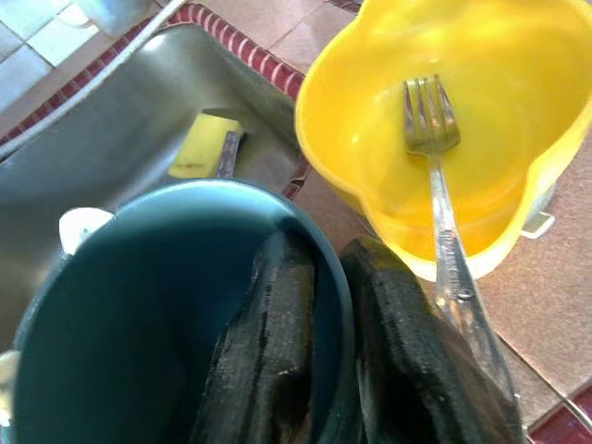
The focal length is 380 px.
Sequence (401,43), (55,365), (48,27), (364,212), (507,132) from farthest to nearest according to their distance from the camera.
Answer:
(48,27)
(401,43)
(507,132)
(364,212)
(55,365)

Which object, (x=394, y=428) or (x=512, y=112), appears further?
(x=512, y=112)

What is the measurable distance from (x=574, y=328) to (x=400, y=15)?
0.492 ft

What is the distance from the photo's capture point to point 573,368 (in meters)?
0.13

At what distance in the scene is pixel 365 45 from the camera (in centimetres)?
17.4

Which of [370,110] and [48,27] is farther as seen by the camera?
[48,27]

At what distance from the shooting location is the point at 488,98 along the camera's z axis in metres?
0.16

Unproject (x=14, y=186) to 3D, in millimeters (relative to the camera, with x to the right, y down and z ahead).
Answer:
(-331, -38, 427)

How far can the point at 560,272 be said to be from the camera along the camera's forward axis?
145 mm

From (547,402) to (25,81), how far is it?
0.58 meters

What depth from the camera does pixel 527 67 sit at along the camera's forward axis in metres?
0.15

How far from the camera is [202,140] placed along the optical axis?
473mm

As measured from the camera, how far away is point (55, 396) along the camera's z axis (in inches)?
2.91

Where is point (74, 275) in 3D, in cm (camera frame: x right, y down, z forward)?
(-5.0, 1.2, 8.2)

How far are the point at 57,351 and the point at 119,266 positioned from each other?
2.2 centimetres

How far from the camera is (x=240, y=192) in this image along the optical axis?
80 millimetres

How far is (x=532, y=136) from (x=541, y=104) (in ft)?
0.04

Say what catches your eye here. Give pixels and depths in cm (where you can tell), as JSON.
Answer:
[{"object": "metal fork", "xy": [429, 138], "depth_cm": 17.0}, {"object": "teal cup", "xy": [139, 305]}]
